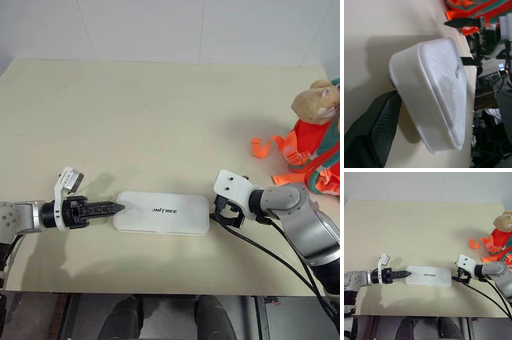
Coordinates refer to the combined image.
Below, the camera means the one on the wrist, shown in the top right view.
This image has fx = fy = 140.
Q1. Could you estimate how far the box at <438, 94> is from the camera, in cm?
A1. Roughly 8.4 centimetres from the viewpoint.

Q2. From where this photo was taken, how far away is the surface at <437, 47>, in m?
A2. The depth is 0.113 metres.

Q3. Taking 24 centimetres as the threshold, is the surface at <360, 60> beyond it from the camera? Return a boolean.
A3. False

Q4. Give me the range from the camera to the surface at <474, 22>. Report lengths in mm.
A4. 283 millimetres, roughly.

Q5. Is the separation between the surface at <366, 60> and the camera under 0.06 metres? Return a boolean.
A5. False

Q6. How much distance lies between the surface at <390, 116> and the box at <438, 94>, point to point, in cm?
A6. Estimated: 3.0 centimetres.

